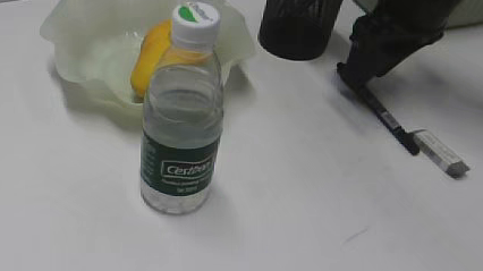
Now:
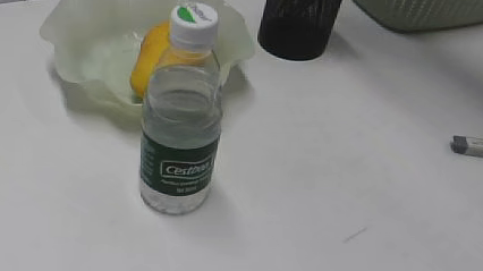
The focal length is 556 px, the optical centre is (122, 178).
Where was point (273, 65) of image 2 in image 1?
[274, 64]
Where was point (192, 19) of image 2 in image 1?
[193, 19]
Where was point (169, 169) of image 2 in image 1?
[170, 169]
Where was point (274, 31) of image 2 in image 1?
[275, 30]
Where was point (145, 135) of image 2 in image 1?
[146, 135]
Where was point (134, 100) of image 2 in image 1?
[134, 99]
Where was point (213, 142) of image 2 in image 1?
[214, 142]
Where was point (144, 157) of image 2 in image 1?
[145, 156]
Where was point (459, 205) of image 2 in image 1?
[460, 206]
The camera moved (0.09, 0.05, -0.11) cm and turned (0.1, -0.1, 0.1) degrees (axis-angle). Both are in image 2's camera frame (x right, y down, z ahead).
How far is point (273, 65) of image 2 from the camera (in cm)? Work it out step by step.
Same point in image 1: (274, 64)
Lens distortion: small
Without the rotation = (274, 64) rotated by (-0.1, 0.1, -0.1) degrees = (275, 65)
Parallax in x = 275 - 273 = 2 px, too small to triangulate
Estimated depth ~ 61.6 cm
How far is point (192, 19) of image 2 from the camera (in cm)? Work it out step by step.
Same point in image 1: (193, 19)
Lens distortion: small
Without the rotation = (193, 19) rotated by (-0.1, 0.1, -0.1) degrees = (194, 20)
Parallax in x = 194 - 192 = 2 px, too small to triangulate
Estimated depth ~ 35.4 cm
